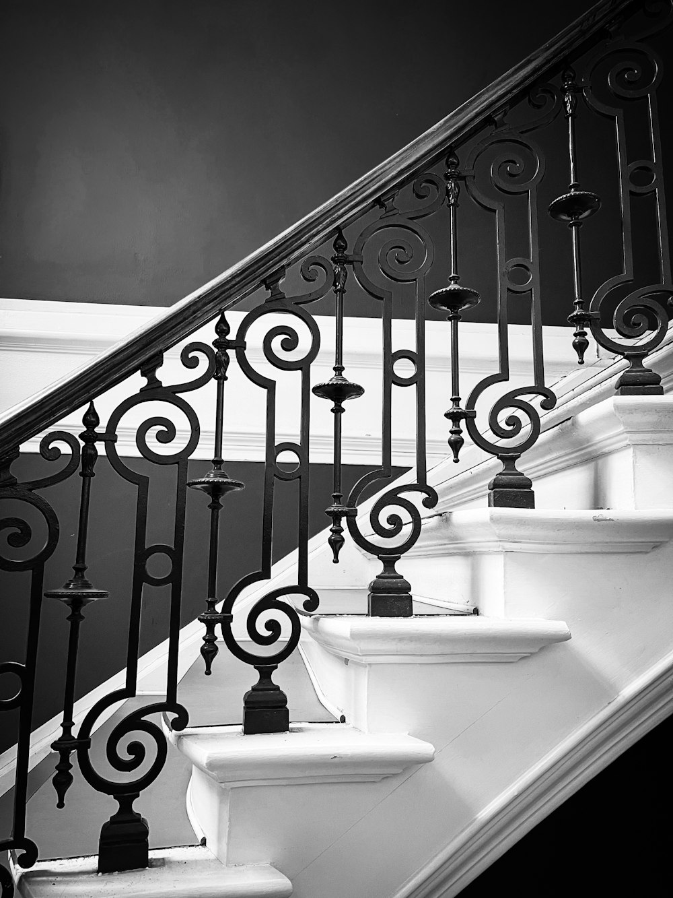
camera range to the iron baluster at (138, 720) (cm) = 170.8
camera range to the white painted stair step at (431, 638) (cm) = 167.0
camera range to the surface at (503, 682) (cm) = 172.5
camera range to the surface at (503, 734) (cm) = 171.2
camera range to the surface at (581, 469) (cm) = 201.0
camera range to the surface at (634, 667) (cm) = 173.6
